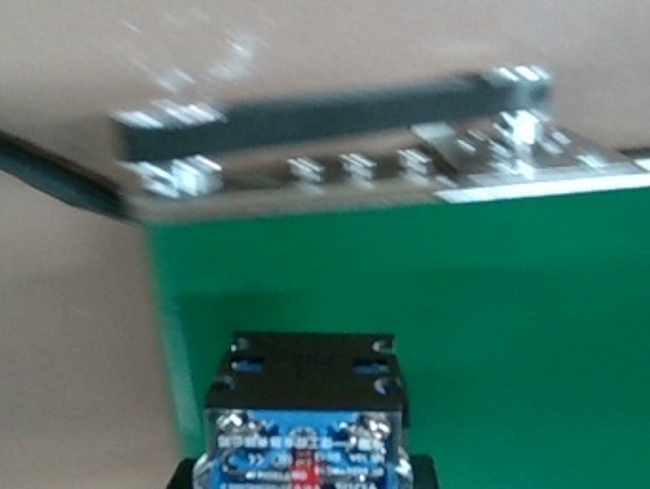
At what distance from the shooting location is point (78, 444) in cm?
28.6

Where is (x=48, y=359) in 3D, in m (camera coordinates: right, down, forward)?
(-0.101, 0.042, 0.273)

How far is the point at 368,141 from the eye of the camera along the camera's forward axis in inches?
7.96

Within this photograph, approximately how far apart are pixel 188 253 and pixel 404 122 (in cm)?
6.9

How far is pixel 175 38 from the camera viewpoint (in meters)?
0.238

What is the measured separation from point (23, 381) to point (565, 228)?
20.1 cm

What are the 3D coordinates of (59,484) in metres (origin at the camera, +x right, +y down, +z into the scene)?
(-0.103, 0.093, 0.291)

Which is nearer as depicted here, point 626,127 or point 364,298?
point 364,298

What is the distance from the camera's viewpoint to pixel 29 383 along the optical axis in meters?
0.276

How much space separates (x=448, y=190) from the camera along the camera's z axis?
0.192m

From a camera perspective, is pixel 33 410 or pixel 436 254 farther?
pixel 33 410

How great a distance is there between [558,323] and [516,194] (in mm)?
40

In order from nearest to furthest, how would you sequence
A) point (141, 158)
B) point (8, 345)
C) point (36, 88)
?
point (141, 158)
point (36, 88)
point (8, 345)

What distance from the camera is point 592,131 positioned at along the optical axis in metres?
0.258

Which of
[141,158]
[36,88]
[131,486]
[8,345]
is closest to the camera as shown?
[141,158]

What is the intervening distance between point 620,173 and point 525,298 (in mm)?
42

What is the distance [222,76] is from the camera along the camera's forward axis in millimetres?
243

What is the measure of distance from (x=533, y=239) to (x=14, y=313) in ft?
0.601

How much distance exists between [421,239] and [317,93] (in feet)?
0.258

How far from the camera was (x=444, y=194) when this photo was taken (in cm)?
19.1

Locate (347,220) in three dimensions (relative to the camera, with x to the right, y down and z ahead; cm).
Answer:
(0.6, -0.6, 19.1)

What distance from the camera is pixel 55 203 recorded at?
0.254m

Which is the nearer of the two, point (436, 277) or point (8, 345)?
point (436, 277)
